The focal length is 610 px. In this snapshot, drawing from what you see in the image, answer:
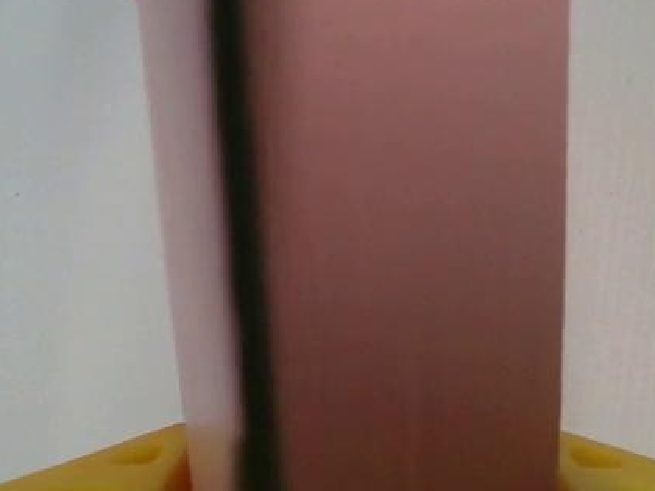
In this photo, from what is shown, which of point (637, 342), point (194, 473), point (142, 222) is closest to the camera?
point (194, 473)

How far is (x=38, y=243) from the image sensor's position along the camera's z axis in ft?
1.150

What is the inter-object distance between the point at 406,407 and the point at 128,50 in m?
0.316

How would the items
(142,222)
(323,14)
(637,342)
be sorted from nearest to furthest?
(323,14) → (637,342) → (142,222)

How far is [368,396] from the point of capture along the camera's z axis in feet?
0.196

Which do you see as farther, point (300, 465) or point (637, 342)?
point (637, 342)

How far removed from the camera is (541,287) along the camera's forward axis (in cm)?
6.0

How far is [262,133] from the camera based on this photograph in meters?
0.059

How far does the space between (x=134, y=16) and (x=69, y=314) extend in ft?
0.530

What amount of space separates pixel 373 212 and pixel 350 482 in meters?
0.027

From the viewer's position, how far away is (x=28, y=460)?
0.330 metres

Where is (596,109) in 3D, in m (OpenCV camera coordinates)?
(0.086, -0.044, 0.190)

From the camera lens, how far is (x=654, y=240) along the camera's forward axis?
0.175m

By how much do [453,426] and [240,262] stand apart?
2.7 centimetres

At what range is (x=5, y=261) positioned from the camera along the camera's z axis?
0.367 m

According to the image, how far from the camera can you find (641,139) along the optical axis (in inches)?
7.10

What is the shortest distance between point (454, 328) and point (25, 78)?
39.4 centimetres

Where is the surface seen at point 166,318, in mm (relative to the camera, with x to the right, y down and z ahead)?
(-74, 34, 287)

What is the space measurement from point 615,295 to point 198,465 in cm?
14.7

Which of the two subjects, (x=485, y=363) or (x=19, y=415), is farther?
(x=19, y=415)

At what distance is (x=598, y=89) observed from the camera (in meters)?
0.190

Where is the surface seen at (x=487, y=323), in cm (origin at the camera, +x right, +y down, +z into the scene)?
(1.6, 0.8, 5.9)
